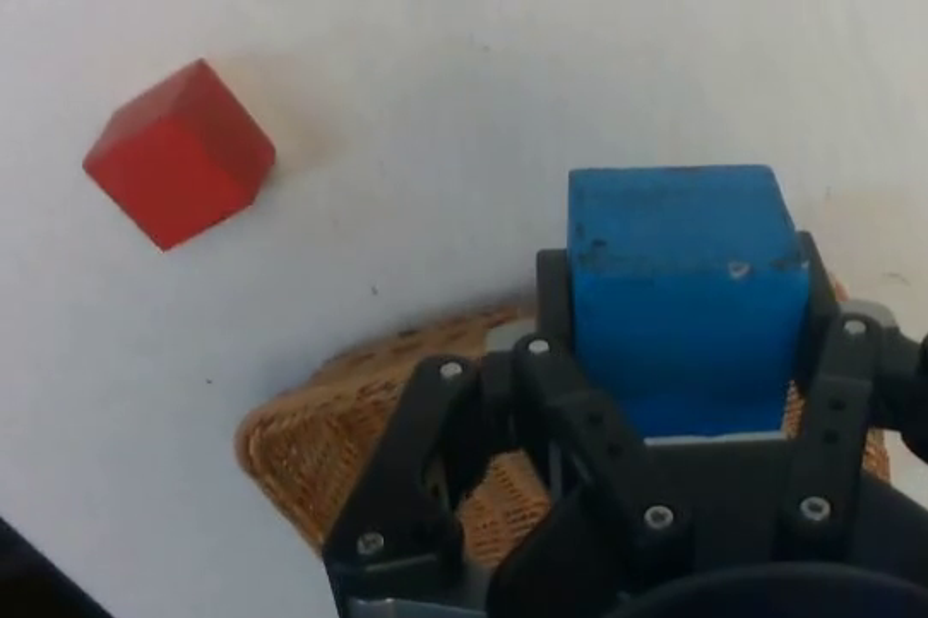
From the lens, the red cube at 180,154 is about 42 cm away.
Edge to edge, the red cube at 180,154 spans 7 cm.
